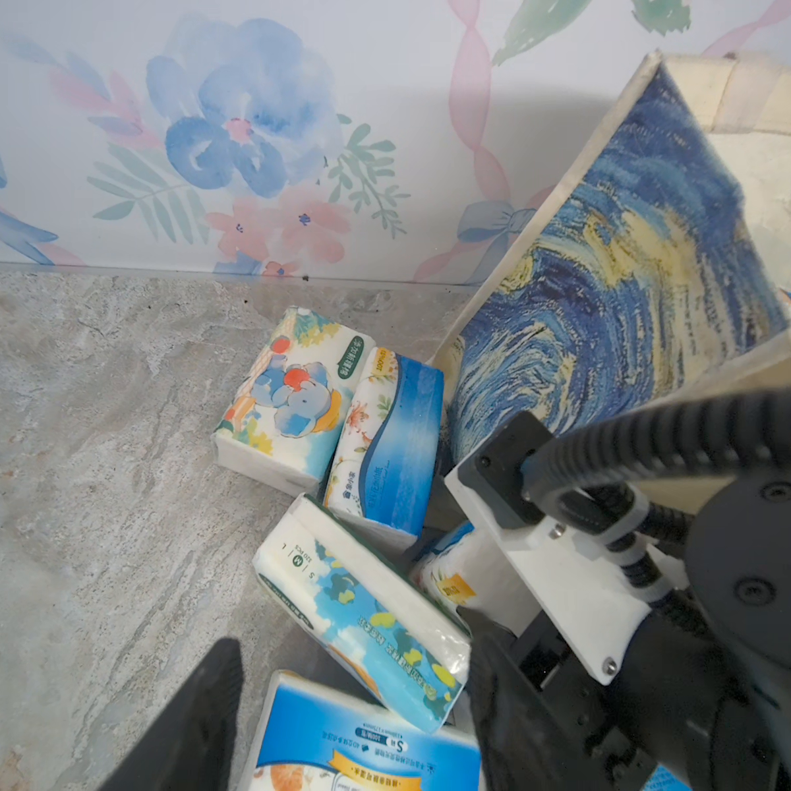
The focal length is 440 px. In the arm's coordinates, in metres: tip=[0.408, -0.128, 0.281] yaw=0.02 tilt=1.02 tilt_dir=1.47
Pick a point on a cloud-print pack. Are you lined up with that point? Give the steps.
Cloud-print pack: at (363, 615)
Where the gripper would land if it went straight down: (296, 675)
Offset right in the image ≈ 0.037 m
Offset up in the image ≈ 0.028 m
Image right, in the arm's axes = (cos(yaw), sin(yaw)) = (cos(0.02), sin(0.02)) = (1.000, 0.020)
Image up, in the arm's axes = (-sin(yaw), cos(yaw)) = (-0.020, 1.000)
Move = offset right × image right + offset up × image up = 0.037 × (1.000, 0.020) + 0.028 × (-0.020, 1.000) = (0.036, 0.029) m
Target = tip + move = (0.408, -0.128) + (0.036, 0.029) = (0.444, -0.099) m
Distance to move = √(0.036² + 0.029²) = 0.046 m
Lined up (within 0.02 m)? 0.046 ≥ 0.02, so no
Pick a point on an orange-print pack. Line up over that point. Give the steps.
Orange-print pack: at (363, 747)
Where the gripper would land if it went straight down: (296, 675)
Offset right in the image ≈ 0.040 m
Offset up in the image ≈ -0.034 m
Image right, in the arm's axes = (cos(yaw), sin(yaw)) = (cos(0.02), sin(0.02)) = (1.000, 0.020)
Image up, in the arm's axes = (-sin(yaw), cos(yaw)) = (-0.020, 1.000)
Move = offset right × image right + offset up × image up = 0.040 × (1.000, 0.020) + (-0.034) × (-0.020, 1.000) = (0.041, -0.033) m
Target = tip + move = (0.408, -0.128) + (0.041, -0.033) = (0.449, -0.161) m
Distance to move = √(0.041² + (-0.033)²) = 0.053 m
Lined up to begin with (within 0.02 m)? 0.053 ≥ 0.02, so no
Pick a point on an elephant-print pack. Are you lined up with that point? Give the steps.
Elephant-print pack: at (288, 398)
Where the gripper would land if it went straight down: (296, 675)
Offset right in the image ≈ -0.017 m
Offset up in the image ≈ 0.179 m
Image right, in the arm's axes = (cos(yaw), sin(yaw)) = (cos(0.02), sin(0.02)) = (1.000, 0.020)
Image up, in the arm's axes = (-sin(yaw), cos(yaw)) = (-0.020, 1.000)
Move = offset right × image right + offset up × image up = -0.017 × (1.000, 0.020) + 0.179 × (-0.020, 1.000) = (-0.021, 0.179) m
Target = tip + move = (0.408, -0.128) + (-0.021, 0.179) = (0.387, 0.051) m
Distance to move = √((-0.021)² + 0.179²) = 0.180 m
Lined up (within 0.02 m)? 0.180 ≥ 0.02, so no
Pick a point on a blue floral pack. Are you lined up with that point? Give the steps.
Blue floral pack: at (391, 437)
Where the gripper would land if it went straight down: (296, 675)
Offset right in the image ≈ 0.059 m
Offset up in the image ≈ 0.141 m
Image right, in the arm's axes = (cos(yaw), sin(yaw)) = (cos(0.02), sin(0.02)) = (1.000, 0.020)
Image up, in the arm's axes = (-sin(yaw), cos(yaw)) = (-0.020, 1.000)
Move = offset right × image right + offset up × image up = 0.059 × (1.000, 0.020) + 0.141 × (-0.020, 1.000) = (0.056, 0.142) m
Target = tip + move = (0.408, -0.128) + (0.056, 0.142) = (0.464, 0.014) m
Distance to move = √(0.056² + 0.142²) = 0.153 m
Lined up (within 0.02 m)? 0.153 ≥ 0.02, so no
